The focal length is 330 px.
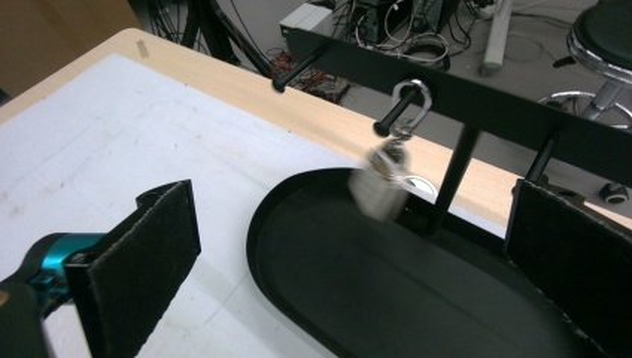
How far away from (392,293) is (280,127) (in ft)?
0.789

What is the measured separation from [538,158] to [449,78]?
0.054 m

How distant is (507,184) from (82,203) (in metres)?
0.488

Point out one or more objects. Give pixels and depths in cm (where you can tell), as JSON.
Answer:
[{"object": "black rack", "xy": [483, 96], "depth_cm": 15.1}, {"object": "metal ring", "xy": [413, 102]}, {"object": "small silvery padlock", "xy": [382, 182], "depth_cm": 22.9}]

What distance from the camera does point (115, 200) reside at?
37.4cm

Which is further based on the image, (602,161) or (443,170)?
(443,170)

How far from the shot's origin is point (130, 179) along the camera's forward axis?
390mm

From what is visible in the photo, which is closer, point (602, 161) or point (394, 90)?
point (602, 161)

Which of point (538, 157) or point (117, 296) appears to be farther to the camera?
point (538, 157)

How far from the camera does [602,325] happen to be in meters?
0.065

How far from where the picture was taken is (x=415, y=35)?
1504 mm

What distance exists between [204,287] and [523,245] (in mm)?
288

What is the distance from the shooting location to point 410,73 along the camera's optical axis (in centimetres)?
16.7

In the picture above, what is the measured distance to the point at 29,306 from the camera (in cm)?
5.1

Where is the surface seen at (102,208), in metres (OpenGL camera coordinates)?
(-0.246, -0.034, -0.370)

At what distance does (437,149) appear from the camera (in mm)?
391

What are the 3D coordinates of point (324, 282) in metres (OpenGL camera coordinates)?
(0.008, -0.096, -0.297)

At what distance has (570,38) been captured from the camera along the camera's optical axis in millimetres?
798
